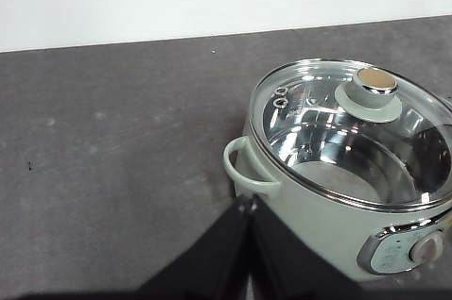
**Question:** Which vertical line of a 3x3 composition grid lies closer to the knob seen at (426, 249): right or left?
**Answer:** right

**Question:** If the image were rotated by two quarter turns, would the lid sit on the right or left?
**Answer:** left

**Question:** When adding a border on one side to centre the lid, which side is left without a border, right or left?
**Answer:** left

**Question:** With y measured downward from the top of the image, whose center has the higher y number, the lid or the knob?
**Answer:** the knob

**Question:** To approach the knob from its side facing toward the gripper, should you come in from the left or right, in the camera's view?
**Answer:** left

